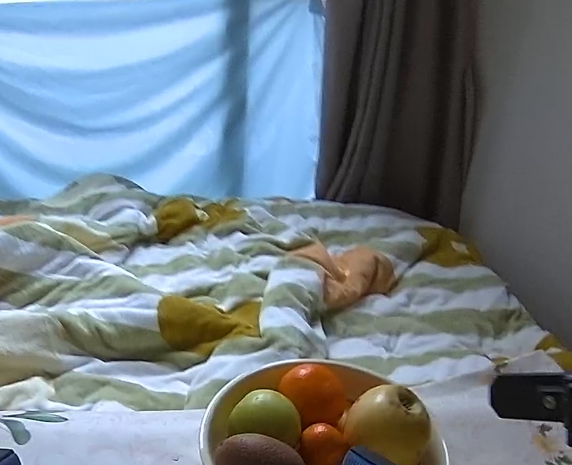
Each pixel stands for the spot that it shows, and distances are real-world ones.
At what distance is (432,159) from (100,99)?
100.6 centimetres

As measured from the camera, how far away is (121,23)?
136.5cm

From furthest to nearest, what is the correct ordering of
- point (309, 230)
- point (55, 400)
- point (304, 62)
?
point (304, 62)
point (309, 230)
point (55, 400)

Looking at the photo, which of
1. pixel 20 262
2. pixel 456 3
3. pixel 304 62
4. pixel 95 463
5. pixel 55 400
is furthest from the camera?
pixel 304 62

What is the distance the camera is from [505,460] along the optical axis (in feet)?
1.33

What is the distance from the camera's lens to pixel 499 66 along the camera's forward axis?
4.246ft

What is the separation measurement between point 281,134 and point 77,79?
2.106ft

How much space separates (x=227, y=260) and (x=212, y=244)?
80mm

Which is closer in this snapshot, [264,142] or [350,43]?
[350,43]

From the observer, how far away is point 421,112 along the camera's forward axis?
150.3 centimetres

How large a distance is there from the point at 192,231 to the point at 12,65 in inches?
30.32

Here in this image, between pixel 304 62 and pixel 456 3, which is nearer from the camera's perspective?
pixel 456 3

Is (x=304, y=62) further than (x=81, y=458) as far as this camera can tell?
Yes

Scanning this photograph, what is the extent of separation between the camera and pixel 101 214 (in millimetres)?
1157

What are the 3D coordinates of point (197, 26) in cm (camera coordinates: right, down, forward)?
(-23.0, -61.4, 142.9)

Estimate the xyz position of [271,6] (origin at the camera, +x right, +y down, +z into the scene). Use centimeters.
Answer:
(-1.4, -68.4, 146.1)

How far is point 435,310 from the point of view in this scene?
97.9 cm

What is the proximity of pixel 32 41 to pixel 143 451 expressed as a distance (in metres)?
1.34

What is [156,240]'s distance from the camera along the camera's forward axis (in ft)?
3.77

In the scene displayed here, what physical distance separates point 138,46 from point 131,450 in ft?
4.26

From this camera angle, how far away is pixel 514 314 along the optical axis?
3.219 feet

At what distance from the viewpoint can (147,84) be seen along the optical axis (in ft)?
4.78

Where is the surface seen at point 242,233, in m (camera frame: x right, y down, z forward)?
(-0.098, 0.002, 1.160)
